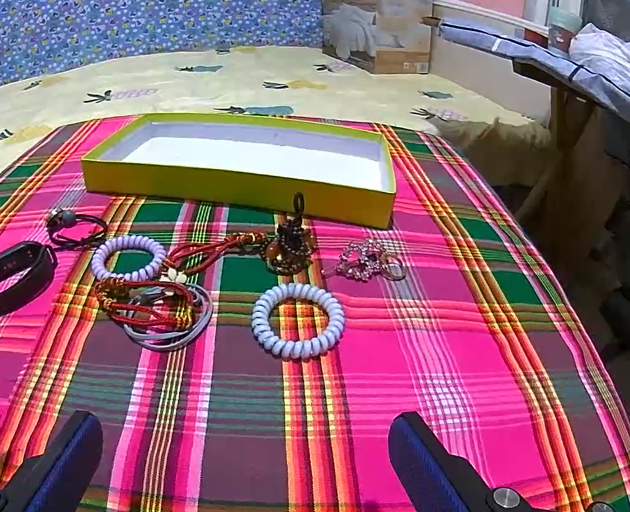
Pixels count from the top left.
Tell me the distance between the camera and the dark beaded charm seen at <289, 251>. (in inches) Answer: about 10.2 inches
Measure how much further back the empty yellow box seen at <238, 184> is relative to the surface at <108, 368>. (in inches) Answer: about 5.1 inches
Depth estimate for the bedding package seen at <379, 16>, please. (in inches) Answer: about 49.6 inches
Give an estimate of the distance between the empty yellow box seen at <238, 184> and the dark beaded charm seen at <289, 251>. (in inches) Answer: about 3.3 inches
